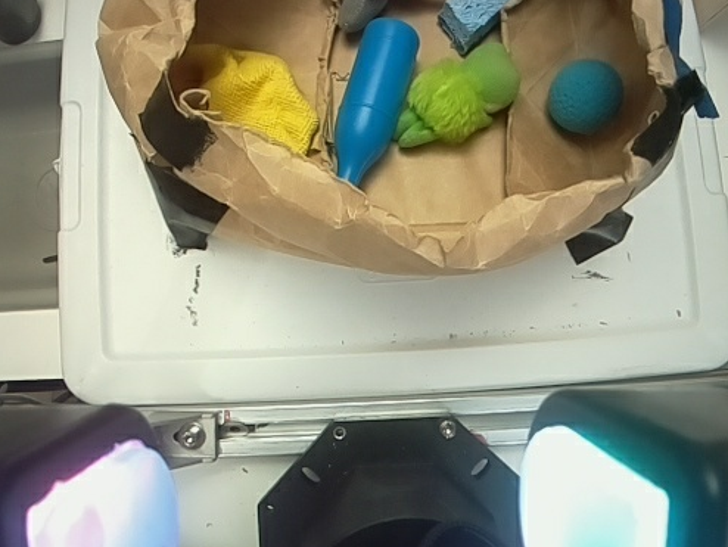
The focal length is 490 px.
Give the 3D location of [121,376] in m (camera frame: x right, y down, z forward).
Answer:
(-0.141, 0.061, 0.273)

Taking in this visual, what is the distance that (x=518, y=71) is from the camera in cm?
26.3

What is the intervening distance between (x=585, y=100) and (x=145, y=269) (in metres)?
0.266

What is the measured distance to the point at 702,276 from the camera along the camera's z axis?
0.942 ft

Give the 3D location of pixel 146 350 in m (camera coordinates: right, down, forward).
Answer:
(-0.127, 0.045, 0.275)

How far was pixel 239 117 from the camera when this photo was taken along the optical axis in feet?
0.850

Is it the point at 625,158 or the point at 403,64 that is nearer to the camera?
the point at 625,158

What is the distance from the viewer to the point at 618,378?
28.4 cm

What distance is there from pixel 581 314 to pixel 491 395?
69 millimetres

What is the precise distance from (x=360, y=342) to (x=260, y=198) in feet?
0.437

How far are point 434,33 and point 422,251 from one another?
194 millimetres

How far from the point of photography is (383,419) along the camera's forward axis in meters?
0.276

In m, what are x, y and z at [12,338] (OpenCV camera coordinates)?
(-0.220, 0.041, 0.282)

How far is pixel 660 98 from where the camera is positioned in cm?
17.5

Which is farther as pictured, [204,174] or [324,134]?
[324,134]

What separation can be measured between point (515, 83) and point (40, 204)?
347 mm

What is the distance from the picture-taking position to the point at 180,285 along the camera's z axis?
279 mm

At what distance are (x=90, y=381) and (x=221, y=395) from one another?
8.0cm

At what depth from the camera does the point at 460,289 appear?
0.282 m

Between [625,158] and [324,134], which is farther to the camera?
[324,134]

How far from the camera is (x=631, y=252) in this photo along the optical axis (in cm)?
28.7
